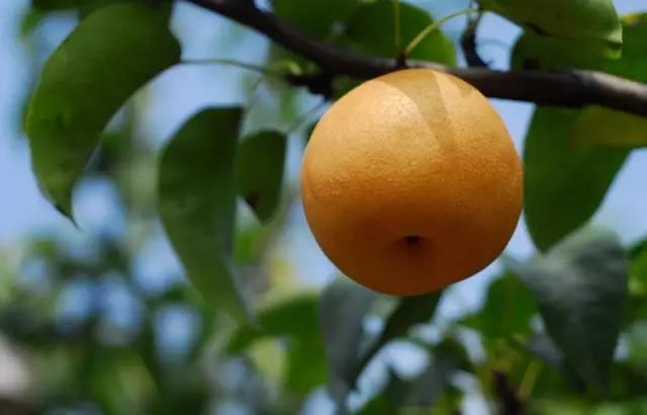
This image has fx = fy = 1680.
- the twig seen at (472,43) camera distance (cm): 67.4
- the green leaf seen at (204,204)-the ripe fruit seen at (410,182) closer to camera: ripe fruit
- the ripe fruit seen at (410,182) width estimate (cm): 7.7
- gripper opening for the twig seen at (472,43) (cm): 0.6
